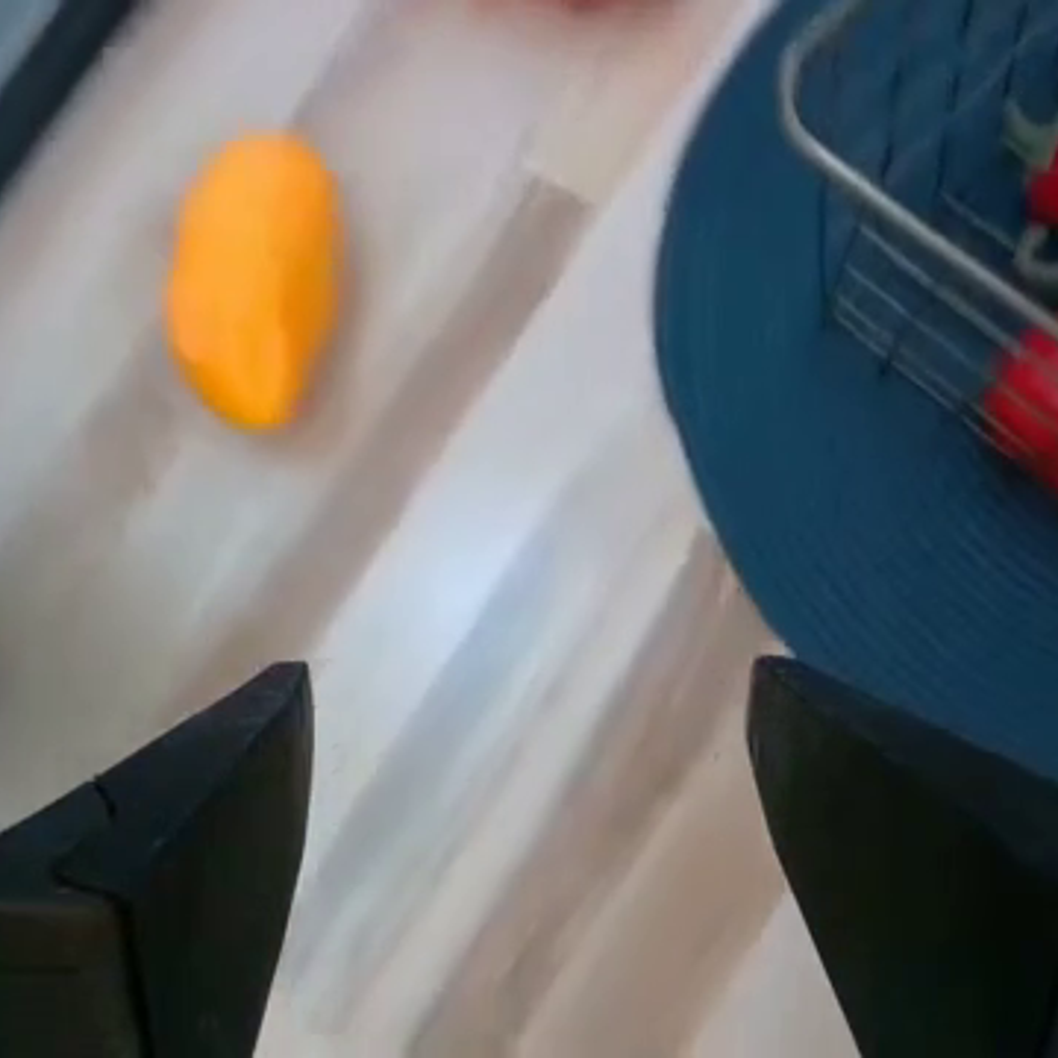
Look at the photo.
Based on the photo, the length of the orange pepper is estimated at 4.2 inches.
From where the picture was taken, the orange pepper is about 12.7 inches away.
The orange pepper is roughly 2.3 inches across.
